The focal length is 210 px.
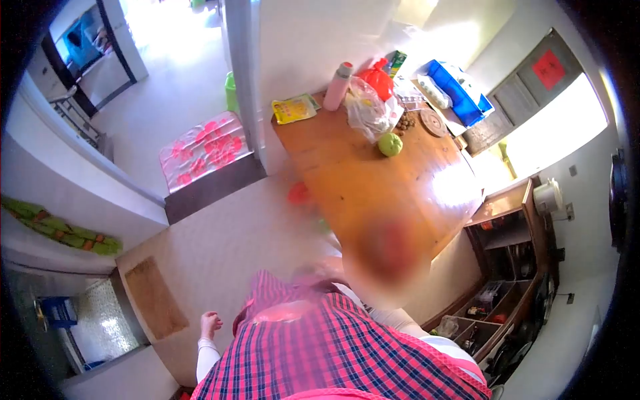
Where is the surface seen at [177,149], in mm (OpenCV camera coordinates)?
(-1064, -396, 1332)

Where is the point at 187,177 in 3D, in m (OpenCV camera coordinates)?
(-0.938, -0.168, 1.332)

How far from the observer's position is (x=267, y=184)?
1.42 metres

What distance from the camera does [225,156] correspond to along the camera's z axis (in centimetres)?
143.5

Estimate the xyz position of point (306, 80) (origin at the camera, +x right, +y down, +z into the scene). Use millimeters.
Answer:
(-23, -482, 728)

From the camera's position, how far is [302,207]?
1.30 meters

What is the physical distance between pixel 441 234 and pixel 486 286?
4.752 feet

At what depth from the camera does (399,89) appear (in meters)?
0.90

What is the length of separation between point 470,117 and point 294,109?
109.8 centimetres

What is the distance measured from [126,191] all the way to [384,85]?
1.90 metres

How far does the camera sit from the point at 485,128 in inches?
57.07

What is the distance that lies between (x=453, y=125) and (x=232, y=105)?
1.61m

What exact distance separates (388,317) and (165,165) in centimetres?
172.8

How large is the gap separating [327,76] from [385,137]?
344 millimetres

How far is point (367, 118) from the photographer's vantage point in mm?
753

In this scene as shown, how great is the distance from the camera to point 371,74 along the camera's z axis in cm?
77.9

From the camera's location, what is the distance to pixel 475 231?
149.2 centimetres

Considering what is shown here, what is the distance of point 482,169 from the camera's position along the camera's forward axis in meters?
1.73
